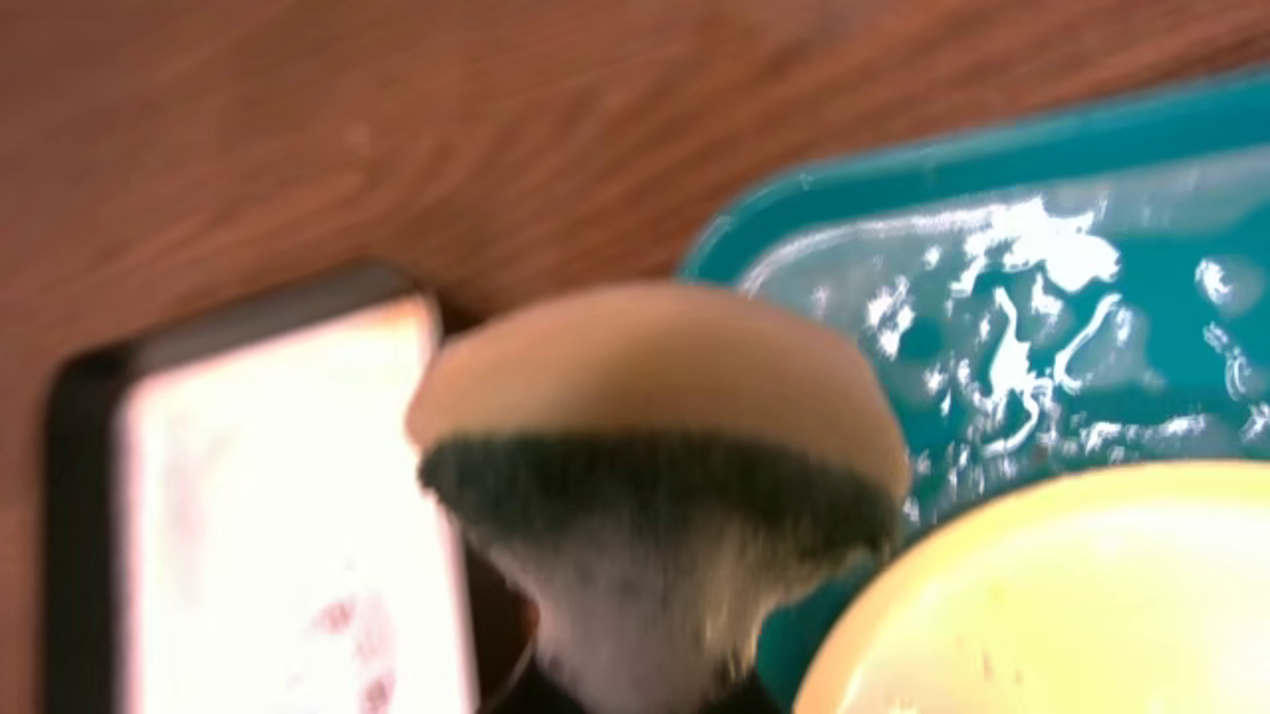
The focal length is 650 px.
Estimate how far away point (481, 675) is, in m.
0.19
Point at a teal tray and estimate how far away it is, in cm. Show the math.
Pixel: (1028, 256)
Edge pixels: (967, 136), (1039, 479)
Apparent size = √((1039 - 967)² + (479 - 136)²) = 350 px
True size ≈ 8.9 cm
Depth = focal length × true size / apparent size = 650 × 8.9 / 350 = 16.5 cm
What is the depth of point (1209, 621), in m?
0.14
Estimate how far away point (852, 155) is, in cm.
17.6
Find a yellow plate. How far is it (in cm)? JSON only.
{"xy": [1074, 603], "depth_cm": 15.2}
